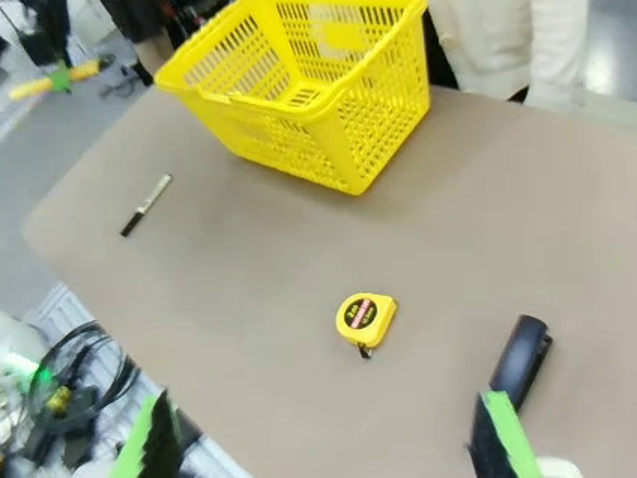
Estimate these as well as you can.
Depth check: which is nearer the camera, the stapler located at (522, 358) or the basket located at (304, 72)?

The stapler.

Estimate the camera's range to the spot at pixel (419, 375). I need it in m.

About 0.565 m.

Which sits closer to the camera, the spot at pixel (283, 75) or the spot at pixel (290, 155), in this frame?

The spot at pixel (290, 155).

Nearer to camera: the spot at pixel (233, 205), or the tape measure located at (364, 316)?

The tape measure located at (364, 316).

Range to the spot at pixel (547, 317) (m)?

About 0.526 m.

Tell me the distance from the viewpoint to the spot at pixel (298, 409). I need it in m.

About 0.614 m.

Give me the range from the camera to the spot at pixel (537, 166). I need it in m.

About 0.637 m.

